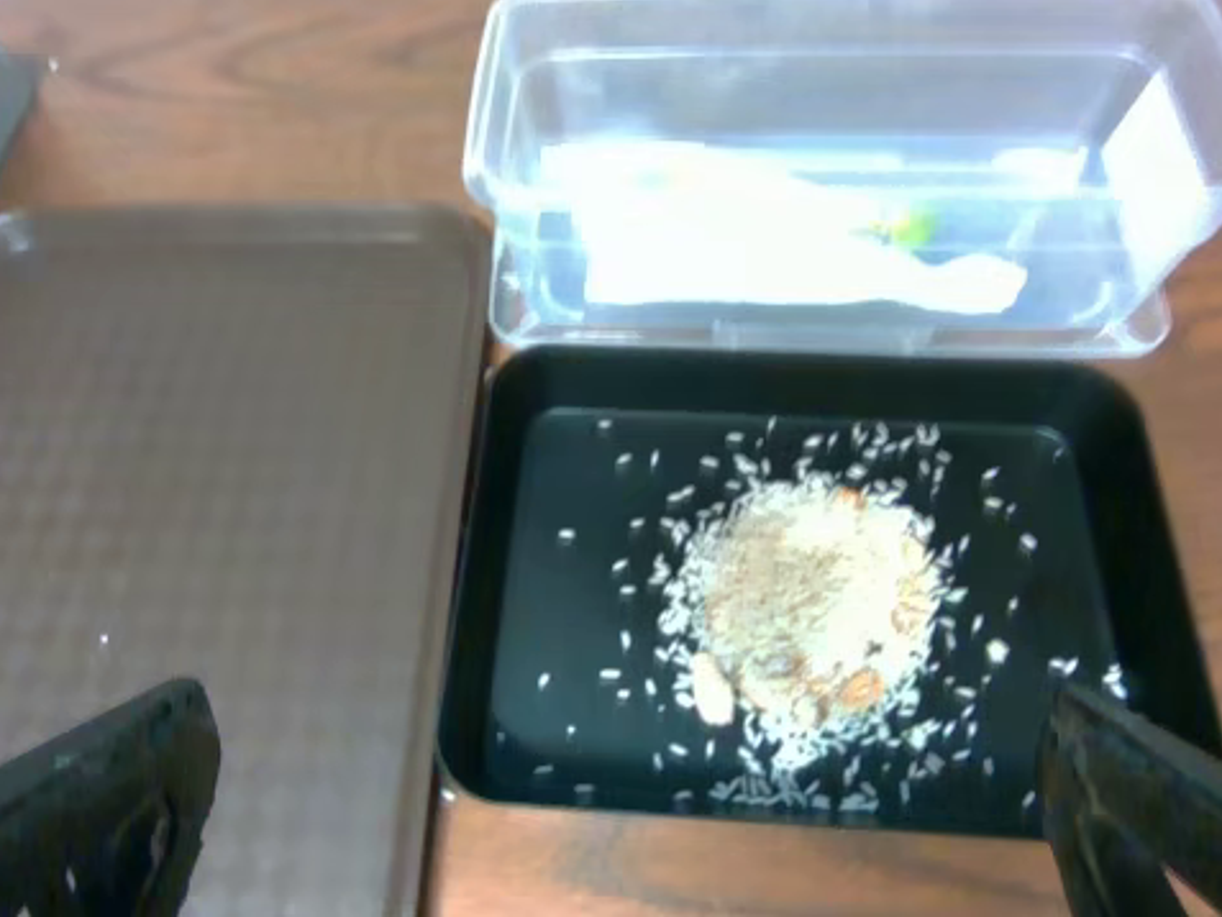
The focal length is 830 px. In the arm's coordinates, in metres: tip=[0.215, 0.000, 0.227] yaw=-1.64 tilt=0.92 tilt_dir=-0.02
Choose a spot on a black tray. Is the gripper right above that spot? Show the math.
Black tray: pixel (1036, 418)
Where the gripper would land: (653, 854)
Error right in the image ~ 0.174 m
Error up in the image ~ 0.177 m
Image right, in the arm's axes = (cos(yaw), sin(yaw)) = (cos(-1.64), sin(-1.64)) = (-0.069, -0.998)
Image up, in the arm's axes = (-sin(yaw), cos(yaw)) = (0.998, -0.069)
Move = error right * image right + error up * image up = 0.174 * (-0.069, -0.998) + 0.177 * (0.998, -0.069) = (0.165, -0.186) m
New position = tip + move = (0.215, 0.000) + (0.165, -0.186) = (0.380, -0.186) m
Distance to move = sqrt(0.165**2 + (-0.186)**2) = 0.249 m
Lined up (within 0.02 m)? 0.249 >= 0.02, so no
